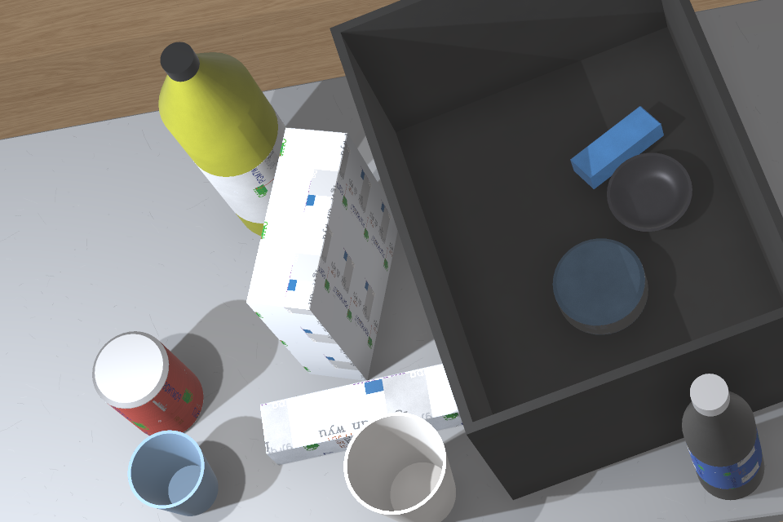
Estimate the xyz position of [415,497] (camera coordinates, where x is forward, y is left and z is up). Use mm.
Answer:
(1826, -22, -216)

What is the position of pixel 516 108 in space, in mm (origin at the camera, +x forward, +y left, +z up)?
(1943, -122, 149)

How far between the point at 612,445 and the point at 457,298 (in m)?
0.228

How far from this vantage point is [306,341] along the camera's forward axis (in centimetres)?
179.0

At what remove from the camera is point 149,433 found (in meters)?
1.893

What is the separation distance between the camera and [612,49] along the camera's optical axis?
1.941 metres

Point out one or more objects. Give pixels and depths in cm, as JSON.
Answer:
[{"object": "block", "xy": [617, 147], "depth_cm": 187.2}, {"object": "cup", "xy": [172, 474], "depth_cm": 188.6}]

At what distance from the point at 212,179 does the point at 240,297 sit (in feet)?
0.510

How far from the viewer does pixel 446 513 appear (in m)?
1.807

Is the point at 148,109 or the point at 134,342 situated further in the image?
the point at 148,109

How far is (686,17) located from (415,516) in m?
0.491

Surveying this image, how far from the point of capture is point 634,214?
73.63 inches

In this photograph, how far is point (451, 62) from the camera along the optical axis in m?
1.873

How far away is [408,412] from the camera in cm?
181.7

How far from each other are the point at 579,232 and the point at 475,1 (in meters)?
0.248

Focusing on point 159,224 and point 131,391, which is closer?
point 131,391

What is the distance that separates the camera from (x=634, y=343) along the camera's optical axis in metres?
1.831
